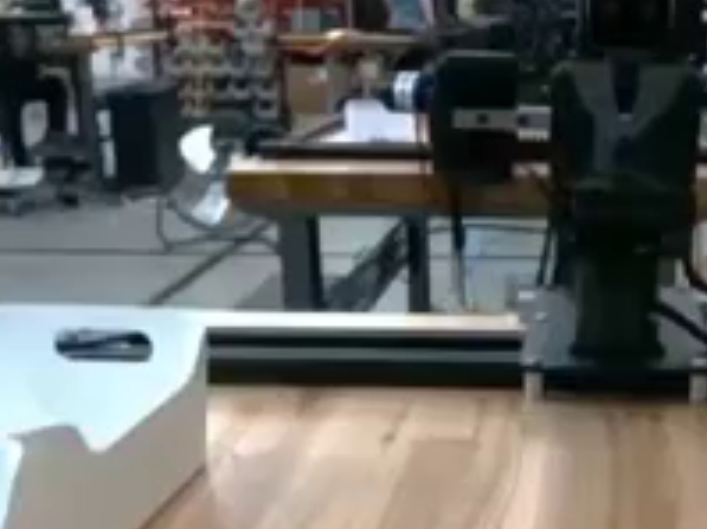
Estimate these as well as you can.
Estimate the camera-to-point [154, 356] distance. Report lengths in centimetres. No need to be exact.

Around 67 cm.

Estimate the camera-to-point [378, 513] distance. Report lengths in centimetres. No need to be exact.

Around 58 cm.

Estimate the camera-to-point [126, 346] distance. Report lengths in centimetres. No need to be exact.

Around 68 cm.

